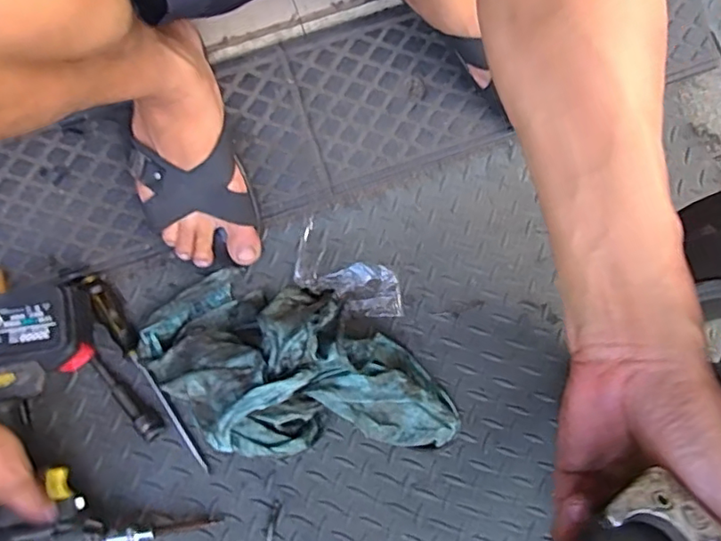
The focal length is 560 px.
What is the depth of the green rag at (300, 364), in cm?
52.9
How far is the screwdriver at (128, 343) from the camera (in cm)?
58.1
